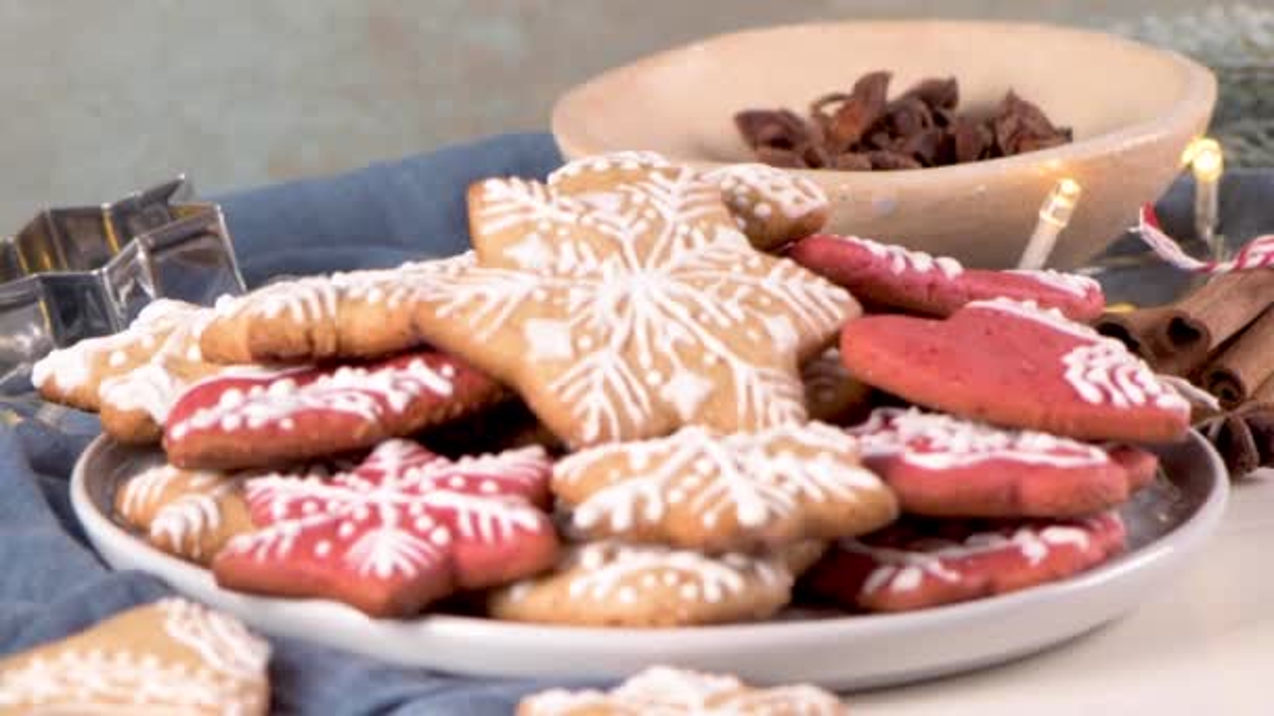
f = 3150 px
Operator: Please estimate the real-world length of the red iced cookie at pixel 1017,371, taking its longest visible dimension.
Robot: 7.4 cm
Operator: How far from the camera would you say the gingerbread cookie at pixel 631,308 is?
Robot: 67.4 cm
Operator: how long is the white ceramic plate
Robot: 21.6 cm
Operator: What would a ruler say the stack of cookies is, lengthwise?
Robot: 23.7 cm
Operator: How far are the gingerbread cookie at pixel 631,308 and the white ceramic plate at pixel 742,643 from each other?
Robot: 9.5 cm
